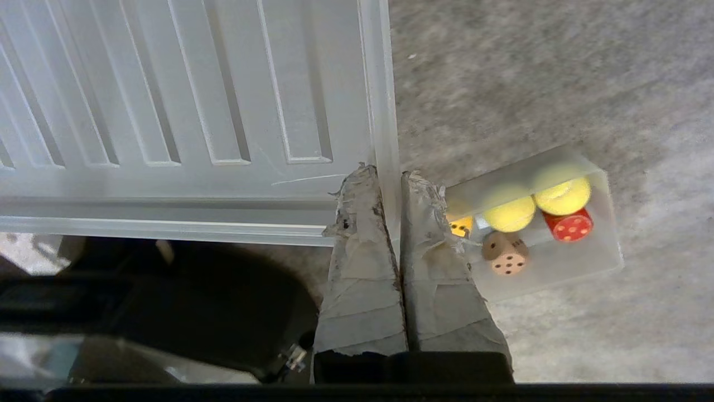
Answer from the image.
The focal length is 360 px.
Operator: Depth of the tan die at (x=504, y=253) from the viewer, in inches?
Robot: approx. 20.3 inches
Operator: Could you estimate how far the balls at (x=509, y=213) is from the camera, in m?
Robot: approx. 0.459 metres
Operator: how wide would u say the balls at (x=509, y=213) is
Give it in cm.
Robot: approx. 6.2 centimetres
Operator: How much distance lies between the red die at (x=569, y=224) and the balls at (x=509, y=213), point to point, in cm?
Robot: approx. 8.9 centimetres
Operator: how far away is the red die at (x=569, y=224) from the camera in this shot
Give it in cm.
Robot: approx. 47.3 centimetres
